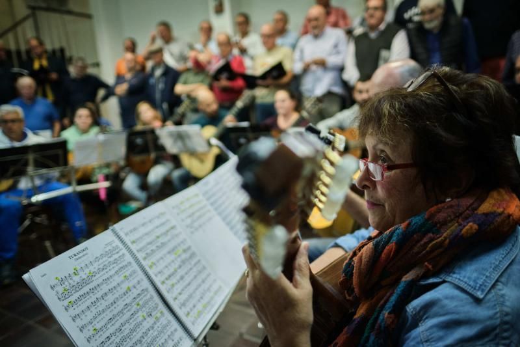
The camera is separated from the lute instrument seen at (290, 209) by 780 millimetres.
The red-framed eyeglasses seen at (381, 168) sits 968 millimetres from the camera.
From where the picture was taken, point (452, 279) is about 863 millimetres away.
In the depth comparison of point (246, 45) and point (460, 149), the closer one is point (460, 149).
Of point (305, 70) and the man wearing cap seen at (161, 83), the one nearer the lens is point (305, 70).
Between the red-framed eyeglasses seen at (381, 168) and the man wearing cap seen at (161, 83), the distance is 3261 millimetres.
